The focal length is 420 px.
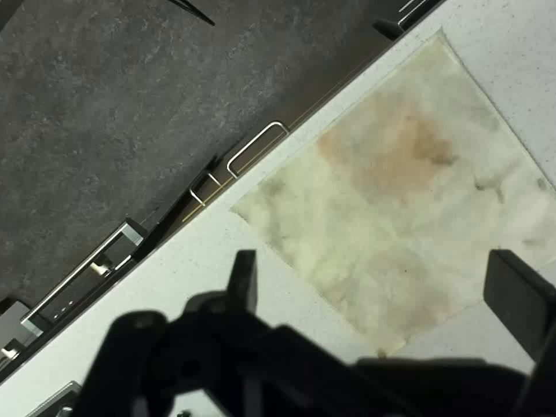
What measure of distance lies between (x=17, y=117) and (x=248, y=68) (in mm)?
818

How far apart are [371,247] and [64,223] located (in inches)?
57.47

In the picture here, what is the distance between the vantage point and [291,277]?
55.0 centimetres

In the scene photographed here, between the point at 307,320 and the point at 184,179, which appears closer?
the point at 307,320

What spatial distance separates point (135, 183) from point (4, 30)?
60.6 centimetres

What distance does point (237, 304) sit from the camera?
11.9 centimetres

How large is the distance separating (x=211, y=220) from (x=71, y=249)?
1.382 metres

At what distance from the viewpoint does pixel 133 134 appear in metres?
1.455

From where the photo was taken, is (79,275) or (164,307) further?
(79,275)

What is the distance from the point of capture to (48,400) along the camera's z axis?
2.400ft

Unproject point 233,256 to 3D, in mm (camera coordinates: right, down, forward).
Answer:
(-57, 62, 548)

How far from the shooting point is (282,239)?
527mm

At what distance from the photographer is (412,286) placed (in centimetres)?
52.9

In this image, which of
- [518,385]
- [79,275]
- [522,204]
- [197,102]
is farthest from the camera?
[197,102]

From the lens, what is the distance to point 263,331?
9.8 centimetres

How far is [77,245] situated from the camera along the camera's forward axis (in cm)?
168.1

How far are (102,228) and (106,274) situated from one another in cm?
83.5

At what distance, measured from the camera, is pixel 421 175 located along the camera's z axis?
1.527ft

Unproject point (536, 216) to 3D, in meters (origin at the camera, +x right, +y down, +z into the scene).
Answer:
(0.287, 0.009, 0.465)

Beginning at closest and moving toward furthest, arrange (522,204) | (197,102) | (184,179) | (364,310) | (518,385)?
(518,385), (522,204), (364,310), (197,102), (184,179)

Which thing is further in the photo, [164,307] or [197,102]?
[197,102]

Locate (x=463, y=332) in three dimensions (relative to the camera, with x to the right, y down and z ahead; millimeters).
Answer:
(241, 162, 548)

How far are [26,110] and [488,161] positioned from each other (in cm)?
149.4
